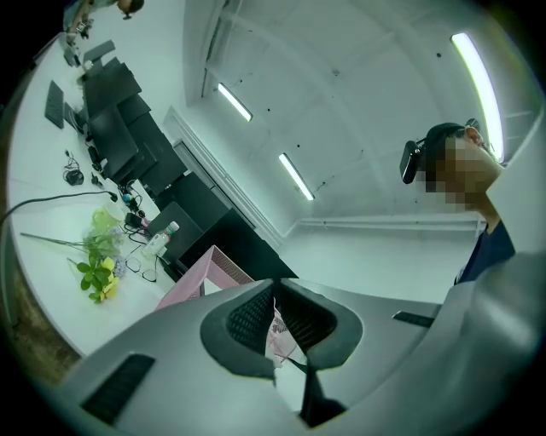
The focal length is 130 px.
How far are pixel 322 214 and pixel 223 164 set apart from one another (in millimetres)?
2921

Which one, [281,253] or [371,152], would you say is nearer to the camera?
[371,152]

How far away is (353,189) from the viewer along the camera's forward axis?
2.318 meters

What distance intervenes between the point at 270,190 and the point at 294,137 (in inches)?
61.09

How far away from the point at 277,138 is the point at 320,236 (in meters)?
2.562

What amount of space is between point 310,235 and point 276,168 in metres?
2.035

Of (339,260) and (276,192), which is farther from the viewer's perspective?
(276,192)

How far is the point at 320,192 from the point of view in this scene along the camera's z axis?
9.872 feet

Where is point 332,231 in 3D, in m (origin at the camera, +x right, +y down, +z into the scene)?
(1.430, 0.347, 2.943)

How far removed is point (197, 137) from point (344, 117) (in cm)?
308.2

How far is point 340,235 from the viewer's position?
266.7 cm

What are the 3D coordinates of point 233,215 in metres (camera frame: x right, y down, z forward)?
(-0.167, -0.004, 0.527)

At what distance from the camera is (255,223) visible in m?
3.465

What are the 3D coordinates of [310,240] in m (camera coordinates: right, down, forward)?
(0.975, 0.612, 3.216)

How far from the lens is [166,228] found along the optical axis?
1.467 feet

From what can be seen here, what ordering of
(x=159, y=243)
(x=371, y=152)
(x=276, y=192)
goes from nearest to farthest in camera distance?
(x=159, y=243) → (x=371, y=152) → (x=276, y=192)

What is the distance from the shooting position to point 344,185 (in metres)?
2.413

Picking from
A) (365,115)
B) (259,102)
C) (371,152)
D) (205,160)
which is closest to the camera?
(365,115)

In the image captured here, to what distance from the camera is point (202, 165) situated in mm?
2959

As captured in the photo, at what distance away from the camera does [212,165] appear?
2.864 metres

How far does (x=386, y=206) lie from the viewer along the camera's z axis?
198.7 centimetres

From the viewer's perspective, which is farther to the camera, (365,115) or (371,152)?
(371,152)

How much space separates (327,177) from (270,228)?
1.962 meters
